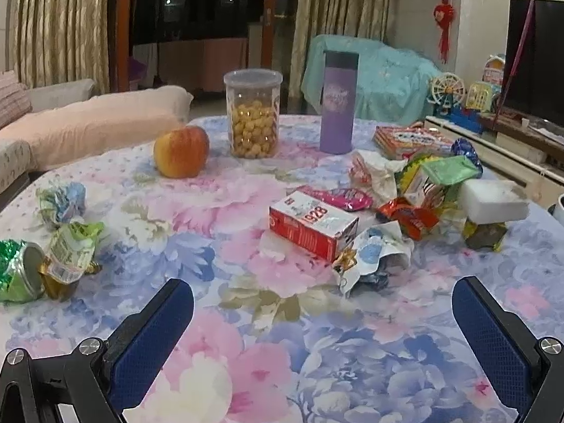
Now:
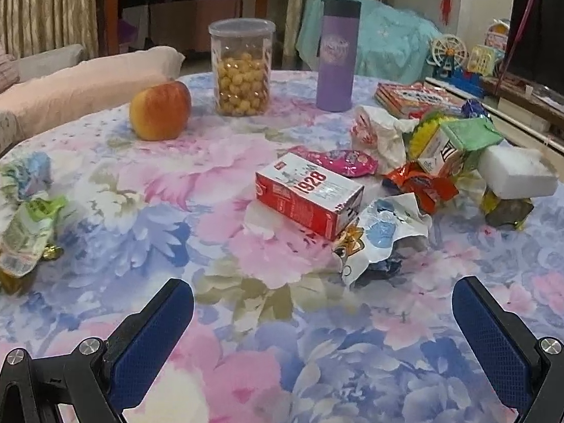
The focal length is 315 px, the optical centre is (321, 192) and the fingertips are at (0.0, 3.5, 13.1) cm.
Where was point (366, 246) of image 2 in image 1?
[358, 263]
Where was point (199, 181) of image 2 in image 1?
[220, 213]
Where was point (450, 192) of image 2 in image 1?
[433, 221]
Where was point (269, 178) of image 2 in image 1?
[280, 211]
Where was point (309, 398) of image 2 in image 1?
[312, 378]
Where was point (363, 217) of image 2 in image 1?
[357, 241]
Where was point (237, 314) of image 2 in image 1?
[255, 316]
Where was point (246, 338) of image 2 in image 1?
[263, 334]
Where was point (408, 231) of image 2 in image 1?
[391, 250]
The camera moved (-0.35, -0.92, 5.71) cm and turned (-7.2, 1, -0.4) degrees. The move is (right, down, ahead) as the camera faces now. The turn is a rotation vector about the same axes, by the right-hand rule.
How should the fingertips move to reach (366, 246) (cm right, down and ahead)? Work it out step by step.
In image 1: (358, 263)
Lens distortion: small
Corrected for the turn = (358, 263) rotated by (7.2, -1, 0.4) degrees = (351, 222)
Disparity in y = 222 − 246 = -24 px
Pixels from centre = 222 − 192 = 30 px
Depth = (focal length × move down − pixels from centre × move ahead) / disparity = (315 × (-0.92) − 30 × 5.71) / (-24) = (-289.8 − 171.3) / (-24) = -461.1 / (-24) = 19.2 cm
Right of the camera = (x − centre x) × depth / focal length = (366 − 321) × 19.2 / 315 = 2.7 cm
Down from the camera = (y − centre y) × depth / focal length = (246 − 192) × 19.2 / 315 = 3.3 cm
From the fingertips = (right, down, depth) − fingertips = (2.7, 3.3, 19.2) − (0.0, 3.5, 13.1) = (2.7, -0.2, 6.1) cm
If I closed now, would that point be between the fingertips? no
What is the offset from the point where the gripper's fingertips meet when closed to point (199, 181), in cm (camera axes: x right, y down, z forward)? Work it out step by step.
In image 1: (220, 213)
Lens distortion: too large to triangulate
Depth ≈ 30.2 cm
Right of the camera ≈ -12.3 cm
Down from the camera ≈ -1.1 cm
From the fingertips = (right, down, depth) − fingertips = (-12.3, -1.1, 30.2) − (0.0, 3.5, 13.1) = (-12.3, -4.6, 17.1) cm
If I closed now, would that point be between the fingertips? no
